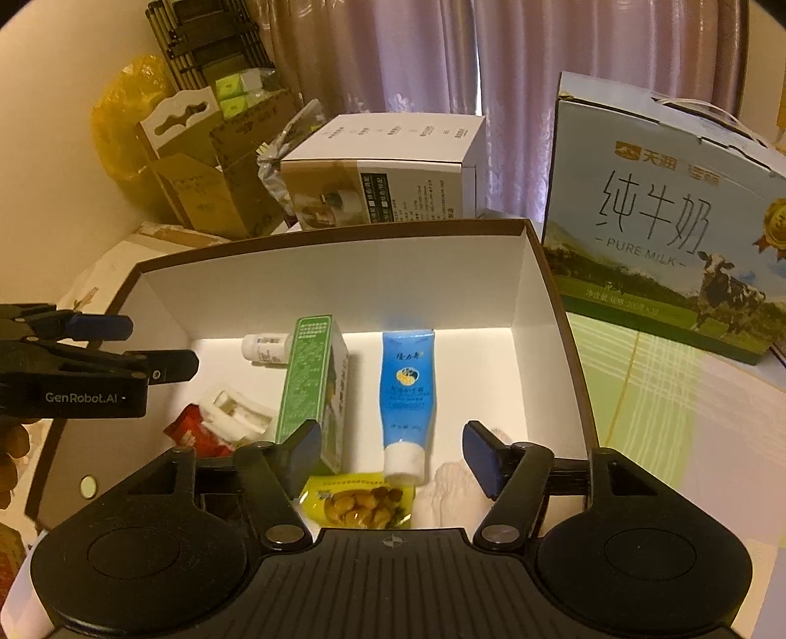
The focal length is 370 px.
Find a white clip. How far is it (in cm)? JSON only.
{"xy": [235, 411], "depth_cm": 28.0}
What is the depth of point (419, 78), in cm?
109.6
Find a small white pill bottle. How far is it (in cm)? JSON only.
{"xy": [266, 346], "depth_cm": 31.5}
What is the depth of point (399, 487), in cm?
24.1
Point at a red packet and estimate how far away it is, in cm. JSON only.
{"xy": [189, 428], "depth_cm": 26.9}
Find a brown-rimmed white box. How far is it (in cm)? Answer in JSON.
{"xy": [344, 274], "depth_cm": 28.4}
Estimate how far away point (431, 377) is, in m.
0.296
